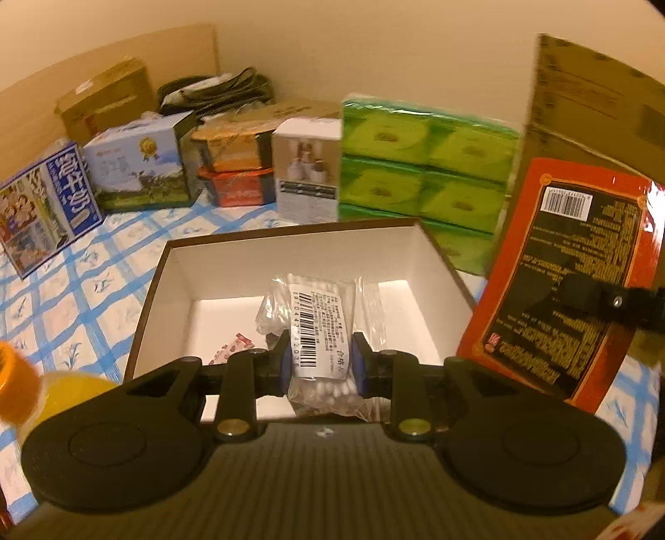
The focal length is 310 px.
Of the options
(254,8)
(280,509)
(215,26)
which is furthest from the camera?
(215,26)

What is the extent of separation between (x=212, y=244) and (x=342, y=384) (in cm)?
30.6

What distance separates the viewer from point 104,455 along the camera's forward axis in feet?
0.136

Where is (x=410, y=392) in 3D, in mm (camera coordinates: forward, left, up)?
(76, -23, -35)

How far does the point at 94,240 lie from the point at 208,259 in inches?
16.98

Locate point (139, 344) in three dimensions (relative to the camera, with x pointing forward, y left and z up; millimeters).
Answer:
(261, 184, -81)

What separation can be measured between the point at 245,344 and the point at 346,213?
0.267m

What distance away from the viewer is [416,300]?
0.449 m

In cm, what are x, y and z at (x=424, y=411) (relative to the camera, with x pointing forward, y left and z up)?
(6.6, -2.4, -3.6)

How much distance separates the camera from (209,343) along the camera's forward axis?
39.2cm

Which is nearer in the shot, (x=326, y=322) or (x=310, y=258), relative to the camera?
(x=326, y=322)

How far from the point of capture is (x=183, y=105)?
105.7cm

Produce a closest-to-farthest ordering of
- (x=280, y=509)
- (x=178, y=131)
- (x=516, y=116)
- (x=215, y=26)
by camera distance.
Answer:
(x=280, y=509) → (x=178, y=131) → (x=516, y=116) → (x=215, y=26)

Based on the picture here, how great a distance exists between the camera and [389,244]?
1.400 ft

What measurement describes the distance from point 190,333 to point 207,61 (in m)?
1.592

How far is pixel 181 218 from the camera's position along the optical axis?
640mm

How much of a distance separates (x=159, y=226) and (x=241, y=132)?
10.80 inches

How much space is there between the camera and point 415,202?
18.20 inches

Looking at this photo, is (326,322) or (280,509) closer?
(280,509)

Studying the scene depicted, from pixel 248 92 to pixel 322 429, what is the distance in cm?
136.1

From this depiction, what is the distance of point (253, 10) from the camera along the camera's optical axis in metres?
1.062

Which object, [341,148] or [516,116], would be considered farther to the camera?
[516,116]

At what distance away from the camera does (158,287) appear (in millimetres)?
326
